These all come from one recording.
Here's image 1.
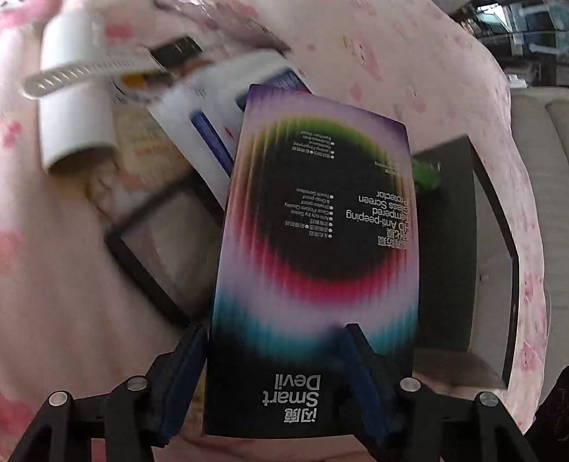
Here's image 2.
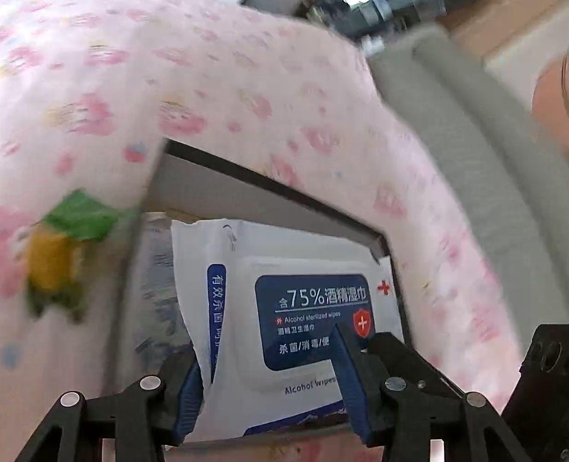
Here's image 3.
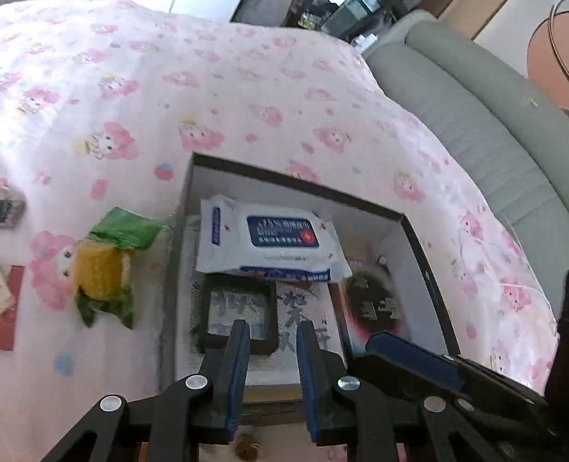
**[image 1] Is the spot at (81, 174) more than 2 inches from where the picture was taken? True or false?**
true

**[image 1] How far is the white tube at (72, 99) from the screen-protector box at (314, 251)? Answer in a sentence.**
The actual distance between the white tube at (72, 99) and the screen-protector box at (314, 251) is close to 5.2 inches.

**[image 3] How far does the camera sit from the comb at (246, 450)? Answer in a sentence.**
From where the picture was taken, the comb at (246, 450) is about 7.9 inches away.

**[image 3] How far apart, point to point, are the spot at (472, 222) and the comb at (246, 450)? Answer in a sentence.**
A straight line from the spot at (472, 222) to the comb at (246, 450) would be 25.4 inches long.

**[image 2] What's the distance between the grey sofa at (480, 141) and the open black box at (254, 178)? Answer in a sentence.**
The estimated distance from the open black box at (254, 178) to the grey sofa at (480, 141) is 32.0 inches.

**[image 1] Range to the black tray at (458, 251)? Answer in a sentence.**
Looking through the camera, the black tray at (458, 251) is about 8.0 inches away.

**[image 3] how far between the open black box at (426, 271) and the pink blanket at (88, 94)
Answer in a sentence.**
The distance of the open black box at (426, 271) from the pink blanket at (88, 94) is about 22.3 inches.

